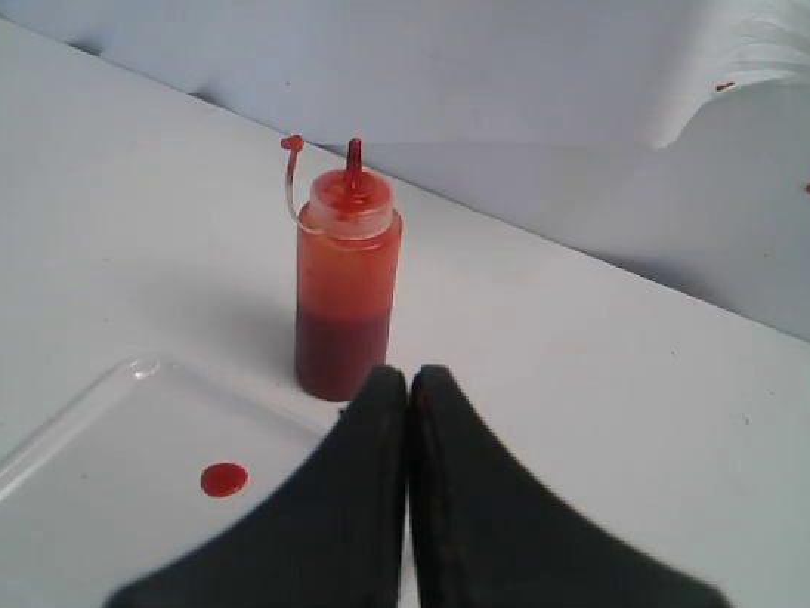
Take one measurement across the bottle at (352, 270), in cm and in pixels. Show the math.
True size ≈ 6.6 cm
Edge pixels: (298, 269), (397, 271)
Size in the image = √((397 - 298)² + (271 - 269)²) = 99 px
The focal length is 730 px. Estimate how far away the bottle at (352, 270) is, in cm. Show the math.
Distance from the camera = focal length × true size / size in the image = 730 × 6.6 / 99 = 48.7 cm
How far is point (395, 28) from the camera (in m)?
0.690
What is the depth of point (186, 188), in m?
0.740
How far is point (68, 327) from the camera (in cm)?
57.5
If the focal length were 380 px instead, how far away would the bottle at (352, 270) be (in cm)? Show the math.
Distance from the camera = focal length × true size / size in the image = 380 × 6.6 / 99 = 25.3 cm
